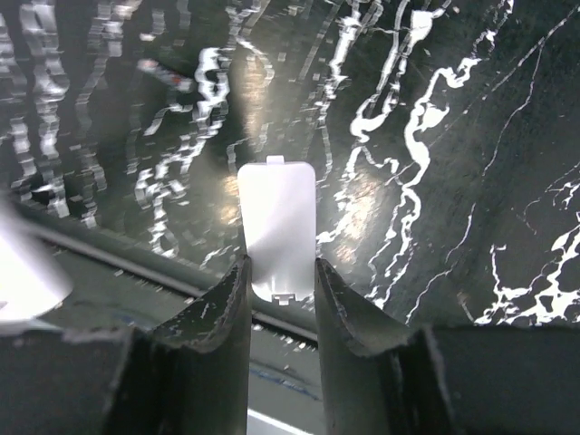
What depth does the camera see point column 411, row 302 at, in m?
0.318 m
For this image, determine the depth of point column 455, row 311. Measure in m.
0.311 m
Quick one: point column 354, row 187 nearer the lens than point column 39, row 120? Write 1 for yes and 0 for no.
1
How far is point column 128, row 82 from me, looking through this camera, in m?
0.304 m
Tell me the distance between the camera and point column 518, row 204. Measure in m.
0.266 m
More than 0.2 m between the camera and point column 301, row 129? Write 1 for yes and 0 for no.
1
